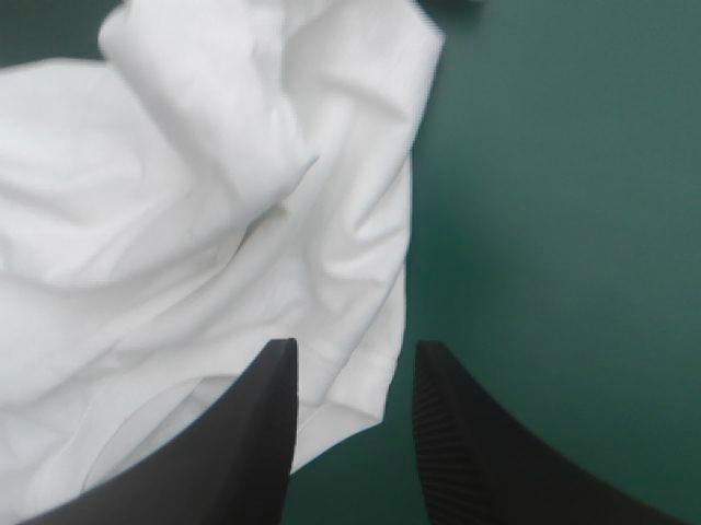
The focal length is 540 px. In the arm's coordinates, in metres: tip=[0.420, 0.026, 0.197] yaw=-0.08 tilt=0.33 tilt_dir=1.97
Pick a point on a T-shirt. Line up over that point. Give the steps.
T-shirt: at (196, 219)
Going straight down, the gripper lands at: (390, 298)
Error right in the image ≈ -0.082 m
Error up in the image ≈ 0.031 m
Image right, in the arm's axes = (cos(yaw), sin(yaw)) = (cos(-0.08), sin(-0.08)) = (0.997, -0.080)
Image up, in the arm's axes = (-sin(yaw), cos(yaw)) = (0.080, 0.997)
Move = error right × image right + error up × image up = -0.082 × (0.997, -0.080) + 0.031 × (0.080, 0.997) = (-0.079, 0.037) m
New position = tip + move = (0.420, 0.026) + (-0.079, 0.037) = (0.341, 0.063) m
Distance to move = √((-0.079)² + 0.037²) = 0.087 m
Lined up to begin with (within 0.02 m)? 0.087 ≥ 0.02, so no
